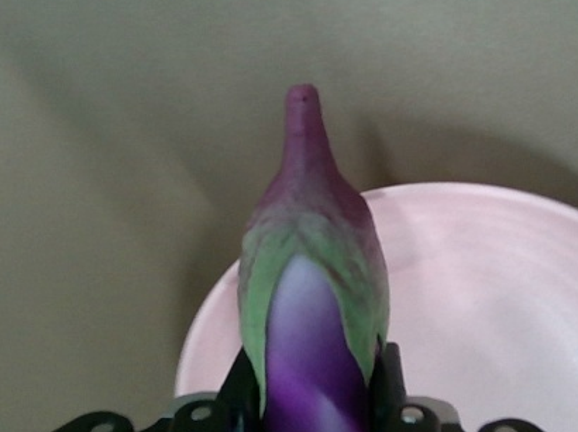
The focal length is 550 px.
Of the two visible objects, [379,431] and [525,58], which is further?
[525,58]

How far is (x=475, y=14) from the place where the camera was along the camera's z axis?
0.171 meters

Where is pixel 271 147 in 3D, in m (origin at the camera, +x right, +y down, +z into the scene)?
(-0.006, -0.026, 0.203)

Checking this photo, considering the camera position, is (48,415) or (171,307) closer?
(171,307)

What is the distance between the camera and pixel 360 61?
185 millimetres

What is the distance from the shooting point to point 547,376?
0.197m

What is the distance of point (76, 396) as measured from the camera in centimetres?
26.4

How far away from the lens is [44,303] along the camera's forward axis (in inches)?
9.88

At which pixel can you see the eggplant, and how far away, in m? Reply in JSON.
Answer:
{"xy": [310, 308], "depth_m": 0.122}

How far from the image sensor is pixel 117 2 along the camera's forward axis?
200 millimetres

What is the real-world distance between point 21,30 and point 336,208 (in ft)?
0.510

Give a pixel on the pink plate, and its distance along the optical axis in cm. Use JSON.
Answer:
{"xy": [575, 322], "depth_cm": 18.7}

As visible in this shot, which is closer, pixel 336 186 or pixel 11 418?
pixel 336 186

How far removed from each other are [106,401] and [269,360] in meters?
0.164

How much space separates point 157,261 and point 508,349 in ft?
0.466

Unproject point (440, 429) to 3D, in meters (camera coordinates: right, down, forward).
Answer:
(0.032, 0.045, 0.114)

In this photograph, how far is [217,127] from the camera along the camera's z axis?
206 millimetres

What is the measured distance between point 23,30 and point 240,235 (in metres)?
0.111

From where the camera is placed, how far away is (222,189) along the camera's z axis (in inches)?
8.40
